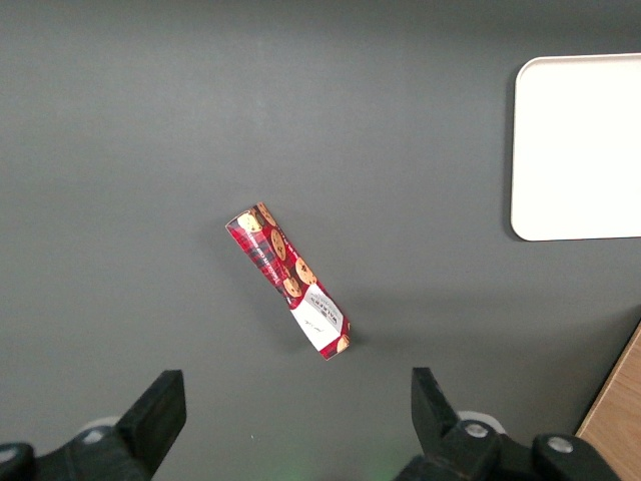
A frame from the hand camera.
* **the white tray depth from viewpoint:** 57.6 cm
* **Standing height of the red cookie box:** 8.6 cm
